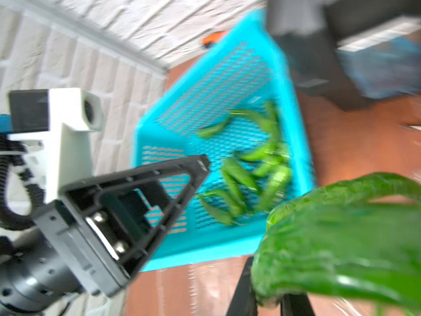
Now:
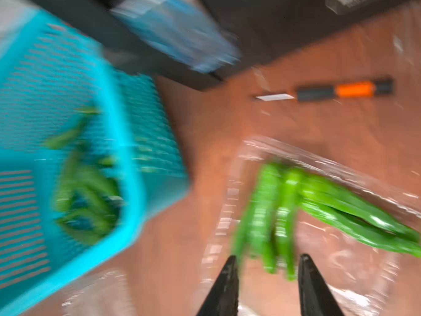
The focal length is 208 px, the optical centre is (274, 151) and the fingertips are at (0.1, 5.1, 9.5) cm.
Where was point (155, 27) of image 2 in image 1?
[364, 60]
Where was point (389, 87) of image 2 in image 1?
out of view
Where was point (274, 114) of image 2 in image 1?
out of view
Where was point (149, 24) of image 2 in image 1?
[359, 58]
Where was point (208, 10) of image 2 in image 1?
out of view
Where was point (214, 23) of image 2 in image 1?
out of view
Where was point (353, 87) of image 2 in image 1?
out of view
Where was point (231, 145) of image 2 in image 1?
[370, 168]
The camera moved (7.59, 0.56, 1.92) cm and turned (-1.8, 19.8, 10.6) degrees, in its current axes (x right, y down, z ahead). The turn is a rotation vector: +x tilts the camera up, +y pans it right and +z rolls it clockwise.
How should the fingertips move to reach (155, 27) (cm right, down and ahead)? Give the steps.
Match in image 1: (364, 60)
Lens distortion: small
Without the rotation = (364, 60) rotated by (1.8, -19.8, -10.6) degrees = (271, 51)
Parallax in x = 271 − 155 = 116 px
Pixels from centre = 271 − 274 = -3 px
Depth = (focal length × move right − pixels from centre × move ahead) ÷ parallax = (208 × 7.59 − (-3) × 1.92) ÷ 116 = (1578.72 − (-5.76)) ÷ 116 = 1584.48 ÷ 116 = 13.7 cm
Right of the camera ≈ -7.8 cm
Down from the camera ≈ -7.6 cm
Offset = (right, down, depth) − fingertips = (-7.8, -7.6, 13.7) − (0.1, 5.1, 9.5) = (-7.9, -12.7, 4.2) cm
If I closed now, would that point be between the fingertips? no
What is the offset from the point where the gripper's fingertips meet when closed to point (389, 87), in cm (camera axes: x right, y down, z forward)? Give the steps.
Match in image 1: out of view, so can't triangulate
Estimated depth ≈ 19.7 cm
Right of the camera ≈ 11.0 cm
Down from the camera ≈ -5.7 cm
Offset = (right, down, depth) − fingertips = (11.0, -5.7, 19.7) − (0.1, 5.1, 9.5) = (10.9, -10.8, 10.2) cm
If I closed now, would that point be between the fingertips? no
